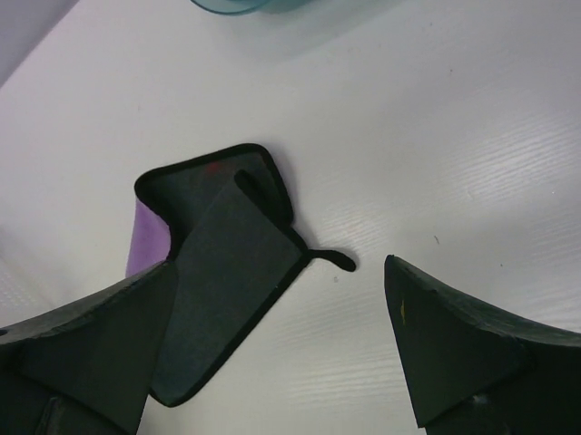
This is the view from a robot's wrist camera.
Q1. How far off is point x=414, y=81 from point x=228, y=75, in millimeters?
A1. 185 mm

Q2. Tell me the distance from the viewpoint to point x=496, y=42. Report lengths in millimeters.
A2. 249 mm

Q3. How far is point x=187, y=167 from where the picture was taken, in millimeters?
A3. 391 mm

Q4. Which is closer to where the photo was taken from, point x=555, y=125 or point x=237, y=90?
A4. point x=555, y=125

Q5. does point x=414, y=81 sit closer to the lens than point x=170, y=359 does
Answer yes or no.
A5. yes

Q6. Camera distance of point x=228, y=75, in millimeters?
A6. 362 mm

